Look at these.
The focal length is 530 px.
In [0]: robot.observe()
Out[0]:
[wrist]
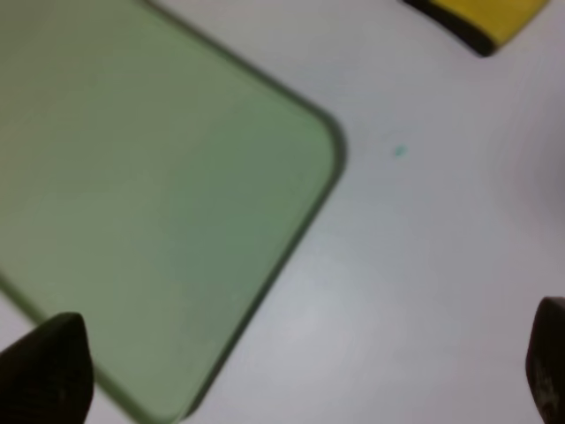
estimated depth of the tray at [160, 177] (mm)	422
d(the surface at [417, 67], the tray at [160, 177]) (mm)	209
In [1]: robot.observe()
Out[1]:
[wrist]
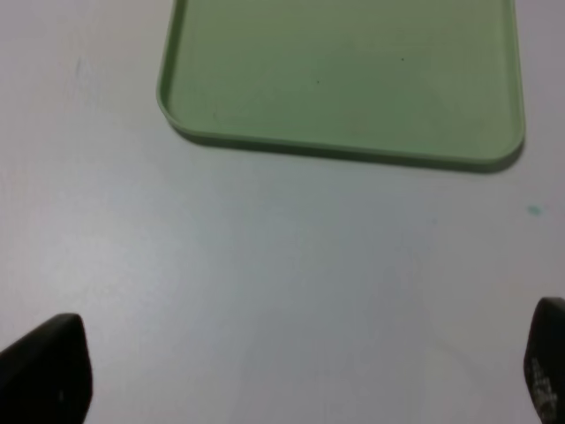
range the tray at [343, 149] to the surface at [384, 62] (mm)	85
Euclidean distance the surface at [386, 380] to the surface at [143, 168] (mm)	210
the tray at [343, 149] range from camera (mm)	371
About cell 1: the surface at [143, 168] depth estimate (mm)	366
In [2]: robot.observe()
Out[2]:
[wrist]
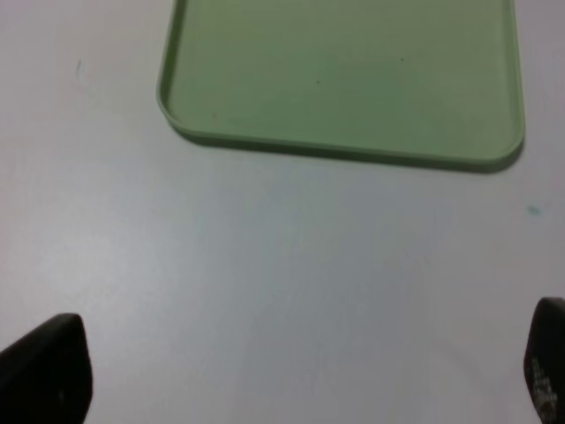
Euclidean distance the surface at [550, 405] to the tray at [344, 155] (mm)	278
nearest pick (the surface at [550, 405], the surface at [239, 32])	surface at [550, 405]
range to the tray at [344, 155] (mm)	378
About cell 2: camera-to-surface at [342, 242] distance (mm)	356
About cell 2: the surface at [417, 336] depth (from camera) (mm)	337
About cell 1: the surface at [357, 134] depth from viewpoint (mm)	382
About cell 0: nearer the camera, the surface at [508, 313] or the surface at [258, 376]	surface at [508, 313]
